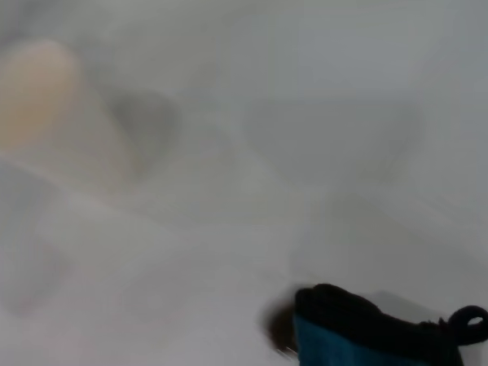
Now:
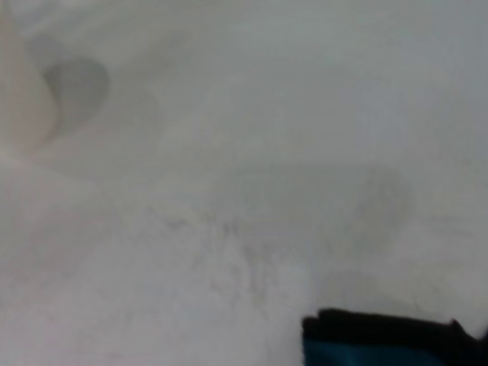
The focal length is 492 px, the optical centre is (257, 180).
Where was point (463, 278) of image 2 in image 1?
out of view
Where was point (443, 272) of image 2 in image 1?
out of view
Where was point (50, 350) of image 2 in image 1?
out of view
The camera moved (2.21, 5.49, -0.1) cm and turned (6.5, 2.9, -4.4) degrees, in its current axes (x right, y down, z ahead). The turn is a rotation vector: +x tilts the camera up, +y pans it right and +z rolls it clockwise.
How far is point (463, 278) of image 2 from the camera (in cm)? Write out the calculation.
Same point in image 1: out of view, so can't triangulate
Depth by eye: about 24.8 cm
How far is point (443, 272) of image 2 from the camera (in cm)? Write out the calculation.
Same point in image 1: out of view, so can't triangulate
Depth by eye: about 25.0 cm
